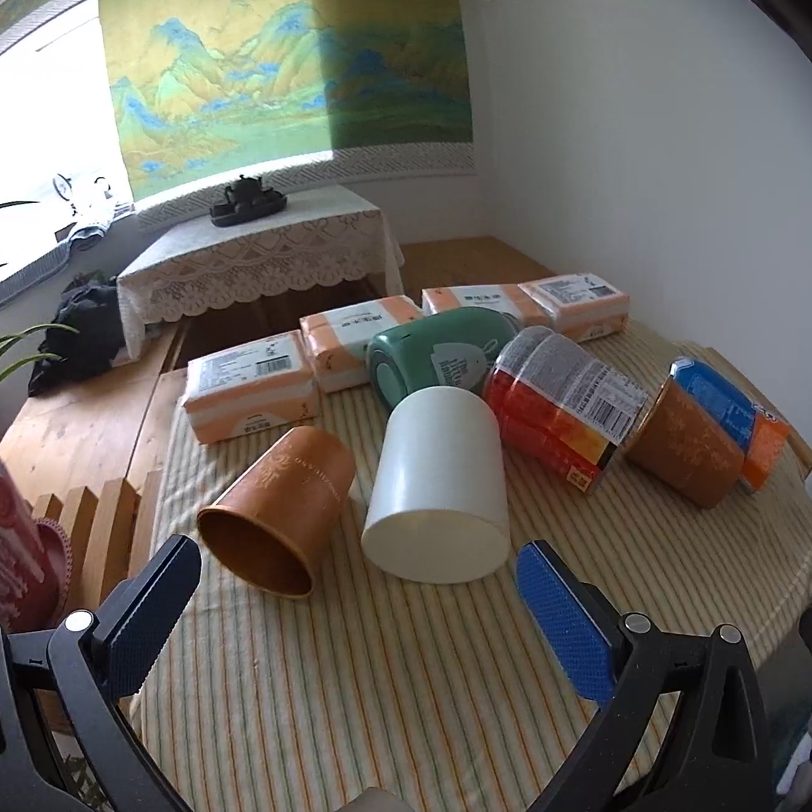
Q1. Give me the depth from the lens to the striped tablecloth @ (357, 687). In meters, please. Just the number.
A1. 0.166

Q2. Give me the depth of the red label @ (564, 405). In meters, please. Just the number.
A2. 0.206

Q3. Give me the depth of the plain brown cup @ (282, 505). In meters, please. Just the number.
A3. 0.180

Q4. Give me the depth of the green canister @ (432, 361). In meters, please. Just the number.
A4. 0.251

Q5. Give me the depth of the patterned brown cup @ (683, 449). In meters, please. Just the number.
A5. 0.190

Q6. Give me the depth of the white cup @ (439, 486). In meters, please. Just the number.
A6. 0.168

